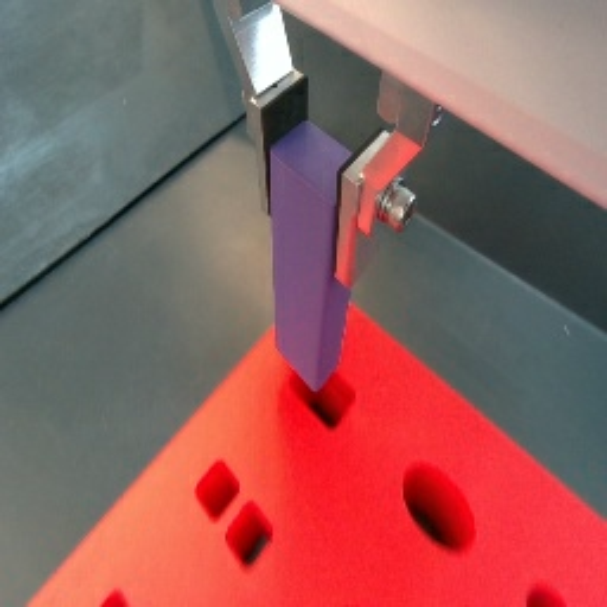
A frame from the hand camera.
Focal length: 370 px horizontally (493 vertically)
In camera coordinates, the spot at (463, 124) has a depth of 30 centimeters.
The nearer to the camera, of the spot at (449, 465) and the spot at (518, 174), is the spot at (449, 465).
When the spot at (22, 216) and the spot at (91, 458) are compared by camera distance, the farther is the spot at (22, 216).
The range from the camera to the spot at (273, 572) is 17 centimeters.
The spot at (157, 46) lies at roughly 40 centimeters from the camera.
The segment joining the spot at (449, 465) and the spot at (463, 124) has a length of 21 centimeters.
